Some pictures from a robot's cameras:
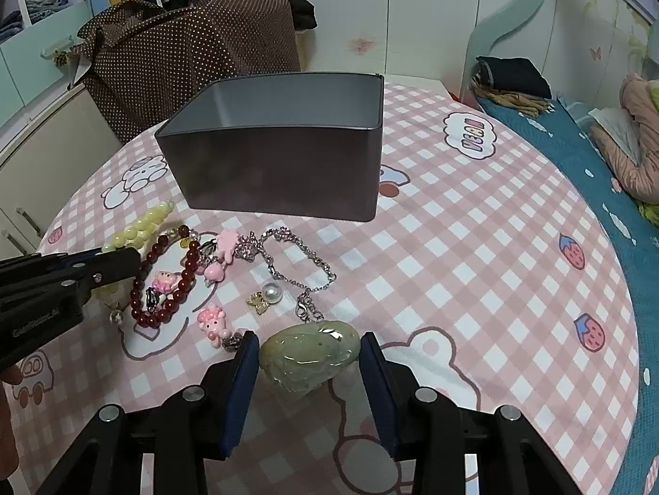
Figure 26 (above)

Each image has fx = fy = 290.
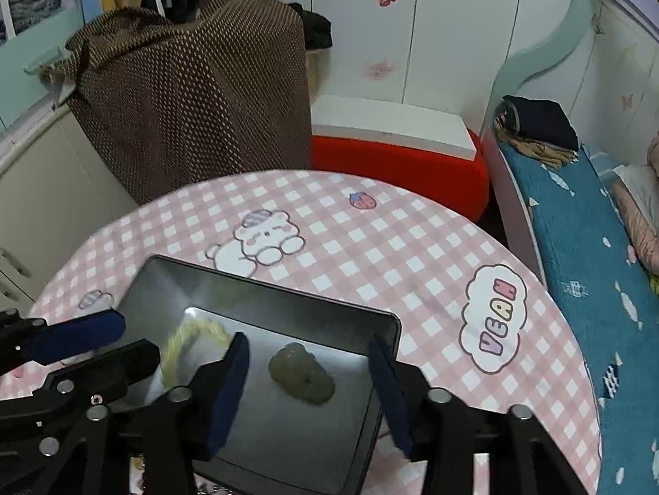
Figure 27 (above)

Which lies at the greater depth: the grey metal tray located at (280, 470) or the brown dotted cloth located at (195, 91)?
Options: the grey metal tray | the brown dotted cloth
the brown dotted cloth

